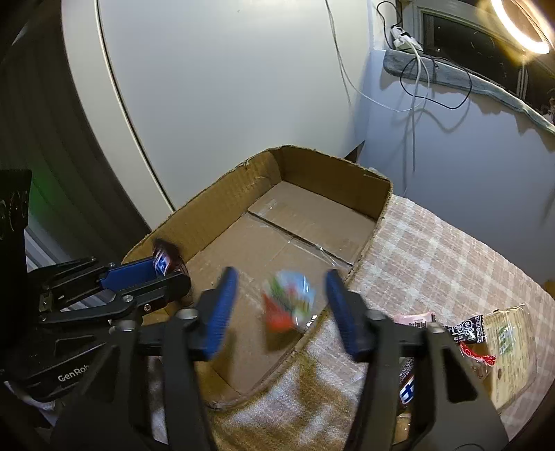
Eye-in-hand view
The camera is nineteen centimetres above the tabletop.
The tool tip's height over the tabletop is eight centimetres.
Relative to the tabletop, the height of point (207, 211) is four centimetres.
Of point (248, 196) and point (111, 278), point (248, 196) is lower.
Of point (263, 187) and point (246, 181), point (246, 181) is higher.
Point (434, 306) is zero centimetres above the tabletop.
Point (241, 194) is three centimetres above the tabletop.
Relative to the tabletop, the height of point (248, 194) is two centimetres.
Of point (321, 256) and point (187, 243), point (321, 256) is lower.
